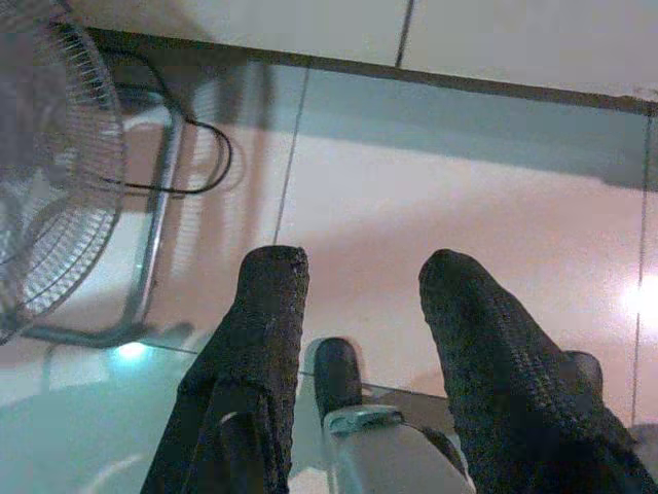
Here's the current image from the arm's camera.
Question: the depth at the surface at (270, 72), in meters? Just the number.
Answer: 0.697

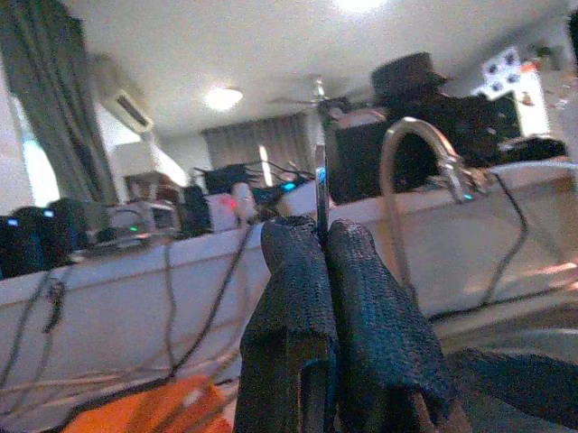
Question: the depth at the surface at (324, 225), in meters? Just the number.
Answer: 0.109

